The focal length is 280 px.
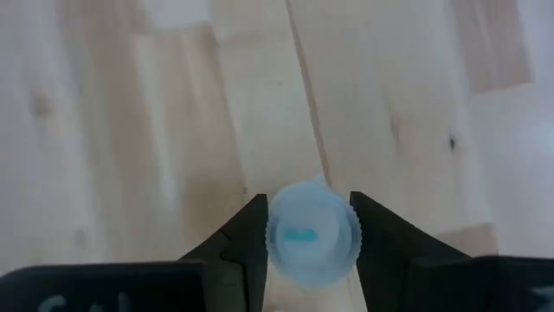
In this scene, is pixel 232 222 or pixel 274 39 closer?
pixel 232 222

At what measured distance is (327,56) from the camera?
160 mm

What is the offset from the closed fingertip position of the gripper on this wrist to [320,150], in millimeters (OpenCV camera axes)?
(13, -24, 49)

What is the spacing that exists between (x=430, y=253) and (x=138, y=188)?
14.6 cm

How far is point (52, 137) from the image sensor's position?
0.507 ft

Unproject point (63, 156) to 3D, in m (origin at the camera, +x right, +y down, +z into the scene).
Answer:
(-0.120, -0.002, 0.155)

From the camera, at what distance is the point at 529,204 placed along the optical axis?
161 mm

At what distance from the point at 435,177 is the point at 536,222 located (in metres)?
0.064

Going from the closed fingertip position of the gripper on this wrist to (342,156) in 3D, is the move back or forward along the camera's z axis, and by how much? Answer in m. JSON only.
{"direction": "forward", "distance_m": 0.049}

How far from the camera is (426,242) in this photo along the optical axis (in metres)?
0.067

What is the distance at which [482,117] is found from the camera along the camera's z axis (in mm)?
161

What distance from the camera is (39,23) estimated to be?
0.156 m

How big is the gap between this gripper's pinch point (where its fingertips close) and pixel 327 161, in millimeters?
55

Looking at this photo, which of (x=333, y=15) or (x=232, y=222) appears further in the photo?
(x=333, y=15)

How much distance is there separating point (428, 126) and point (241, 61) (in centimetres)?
11.3

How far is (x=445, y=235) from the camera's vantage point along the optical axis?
0.522 ft

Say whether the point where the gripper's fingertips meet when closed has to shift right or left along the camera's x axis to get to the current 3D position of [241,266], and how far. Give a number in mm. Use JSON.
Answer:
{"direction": "left", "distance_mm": 18}

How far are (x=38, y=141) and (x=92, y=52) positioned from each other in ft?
0.190

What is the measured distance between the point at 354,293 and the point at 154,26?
18.8 centimetres

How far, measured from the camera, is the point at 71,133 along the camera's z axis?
0.155m

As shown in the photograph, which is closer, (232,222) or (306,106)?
(232,222)

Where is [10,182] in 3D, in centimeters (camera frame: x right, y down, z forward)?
(-14.8, 1.3, 15.3)

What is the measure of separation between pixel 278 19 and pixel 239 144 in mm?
75

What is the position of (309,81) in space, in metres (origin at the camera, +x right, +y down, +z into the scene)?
(0.017, -0.044, 0.159)

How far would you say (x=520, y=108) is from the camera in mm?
162
